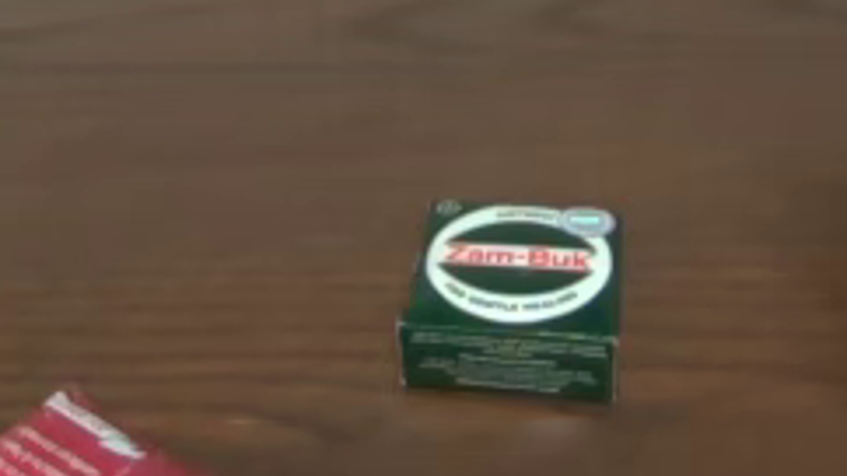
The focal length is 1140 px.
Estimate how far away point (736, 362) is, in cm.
33.8
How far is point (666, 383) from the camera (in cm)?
33.3
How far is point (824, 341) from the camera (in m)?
0.34
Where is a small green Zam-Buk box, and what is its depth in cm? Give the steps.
Position in the image: (509, 327)
Edge pixels: (413, 291), (619, 306)
Span in the image = sqrt((619 - 413)^2 + (306 - 291)^2) = 207 px
Real span ≈ 5.9 cm
Distance from the camera = focal length * real span / span in the image = 1140 * 5.9 / 207 = 32.5 cm
